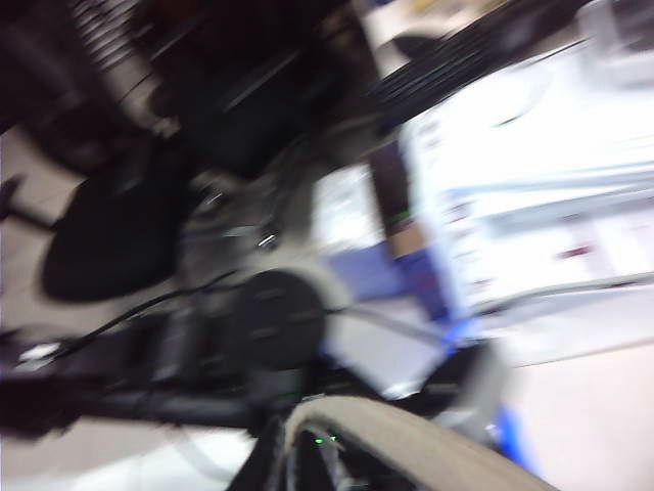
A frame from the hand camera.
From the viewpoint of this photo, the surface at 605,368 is 0.46 m away.
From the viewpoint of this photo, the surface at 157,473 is 0.59 m away.
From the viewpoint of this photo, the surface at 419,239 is 1.15 m away.
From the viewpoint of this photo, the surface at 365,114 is 1.85 m away.
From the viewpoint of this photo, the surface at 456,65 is 0.73 m away.
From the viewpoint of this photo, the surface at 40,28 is 1.38 m away.
